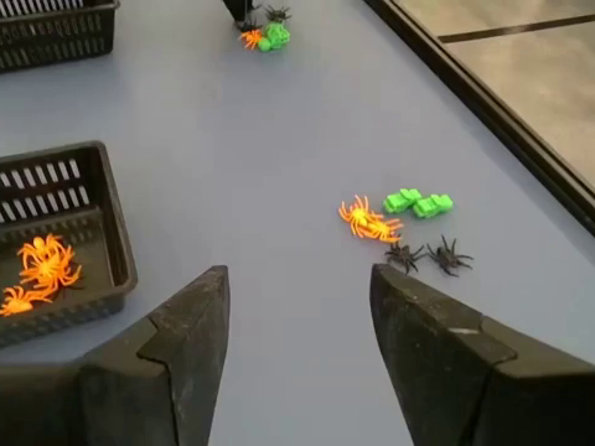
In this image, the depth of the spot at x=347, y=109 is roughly 397 millimetres.
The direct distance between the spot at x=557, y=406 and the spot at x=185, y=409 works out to 52 millimetres.
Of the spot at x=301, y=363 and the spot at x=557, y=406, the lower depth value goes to the spot at x=557, y=406.
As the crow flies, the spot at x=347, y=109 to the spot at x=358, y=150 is 55 millimetres.
